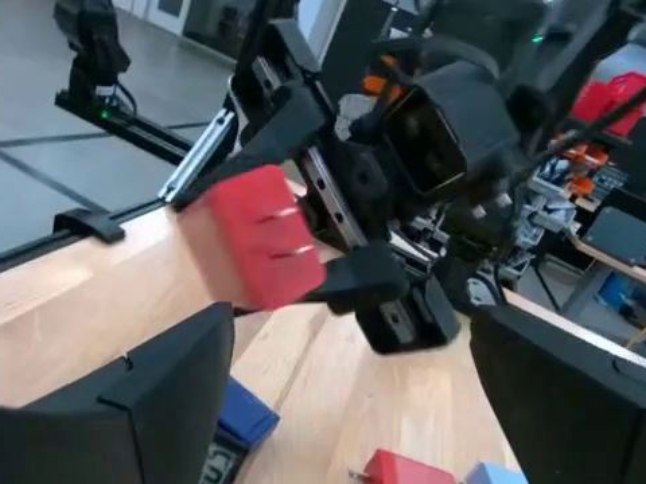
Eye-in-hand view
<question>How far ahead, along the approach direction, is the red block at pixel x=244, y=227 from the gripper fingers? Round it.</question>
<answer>4 cm</answer>
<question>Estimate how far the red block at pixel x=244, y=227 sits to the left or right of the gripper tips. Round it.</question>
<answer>left by 3 cm</answer>
